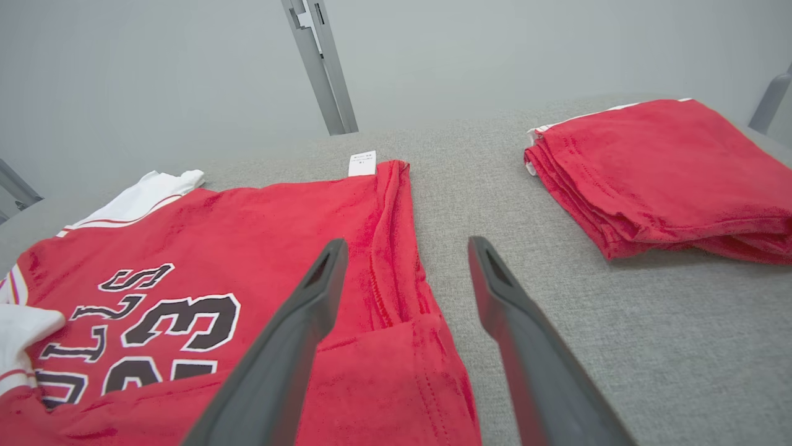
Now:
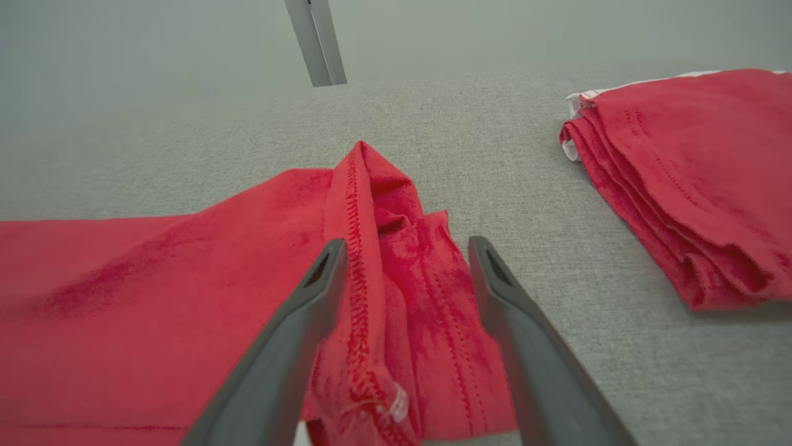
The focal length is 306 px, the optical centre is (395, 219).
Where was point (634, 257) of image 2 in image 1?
[573, 234]
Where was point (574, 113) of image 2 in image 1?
[533, 142]
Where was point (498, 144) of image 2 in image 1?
[480, 168]
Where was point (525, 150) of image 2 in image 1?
[500, 171]
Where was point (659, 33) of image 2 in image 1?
[623, 69]
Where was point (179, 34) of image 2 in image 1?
[217, 99]
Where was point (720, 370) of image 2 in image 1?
[628, 295]
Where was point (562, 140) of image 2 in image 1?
[525, 162]
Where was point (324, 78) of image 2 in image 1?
[339, 129]
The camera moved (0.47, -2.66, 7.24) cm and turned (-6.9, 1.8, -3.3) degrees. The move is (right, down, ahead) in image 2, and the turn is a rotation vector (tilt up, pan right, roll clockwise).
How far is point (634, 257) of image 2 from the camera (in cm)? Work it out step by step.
Same point in image 1: (573, 234)
Lens distortion: small
Without the rotation = (573, 234) rotated by (6.9, -1.8, 3.3) degrees = (560, 207)
Disparity in x = 560 - 634 = -74 px
Pixels from centre = 560 - 395 = 165 px
Depth = (focal length * move right - pixels from centre * move ahead) / disparity = (306 * 0.47 - 165 * 7.24) / (-74) = (143.82 - 1194.6) / (-74) = -1050.78 / (-74) = 14.2 cm
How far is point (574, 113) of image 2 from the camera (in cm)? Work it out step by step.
Same point in image 1: (533, 142)
Lens distortion: small
Without the rotation = (533, 142) rotated by (6.9, -1.8, 3.3) degrees = (532, 111)
Disparity in x = 532 - 574 = -42 px
Pixels from centre = 532 - 395 = 137 px
Depth = (focal length * move right - pixels from centre * move ahead) / disparity = (306 * 0.47 - 137 * 7.24) / (-42) = (143.82 - 991.88) / (-42) = -848.06 / (-42) = 20.2 cm
